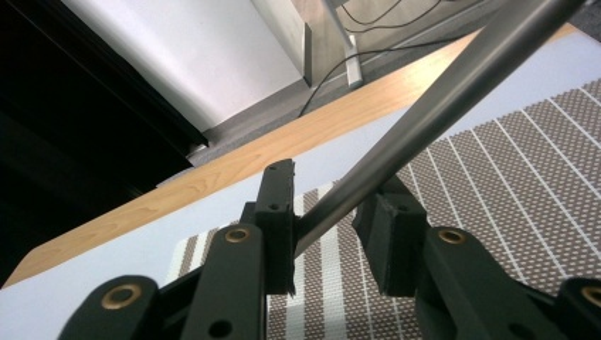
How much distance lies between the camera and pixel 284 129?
329 millimetres

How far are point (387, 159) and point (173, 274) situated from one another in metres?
0.22

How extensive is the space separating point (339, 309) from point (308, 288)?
23 millimetres

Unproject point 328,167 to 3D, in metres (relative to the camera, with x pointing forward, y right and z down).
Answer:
(0.220, 0.021, -0.002)

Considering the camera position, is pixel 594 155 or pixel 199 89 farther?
pixel 199 89

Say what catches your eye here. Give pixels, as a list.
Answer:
- shiny handle (438,106)

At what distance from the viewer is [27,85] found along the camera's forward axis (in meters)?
1.13

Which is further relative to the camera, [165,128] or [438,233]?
[165,128]

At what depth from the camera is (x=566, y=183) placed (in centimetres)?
13.0

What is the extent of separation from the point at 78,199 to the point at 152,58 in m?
0.80

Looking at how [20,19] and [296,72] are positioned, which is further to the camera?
[296,72]

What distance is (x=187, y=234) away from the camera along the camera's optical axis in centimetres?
26.6

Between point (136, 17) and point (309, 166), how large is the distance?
1661 mm

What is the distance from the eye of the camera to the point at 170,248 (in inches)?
10.54

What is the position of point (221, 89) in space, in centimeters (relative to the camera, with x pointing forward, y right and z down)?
(176.7, -44.4, -46.4)

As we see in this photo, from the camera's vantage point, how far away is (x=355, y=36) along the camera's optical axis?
1802 millimetres

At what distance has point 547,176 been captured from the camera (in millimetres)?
136

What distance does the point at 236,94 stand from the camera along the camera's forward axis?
1.79 m
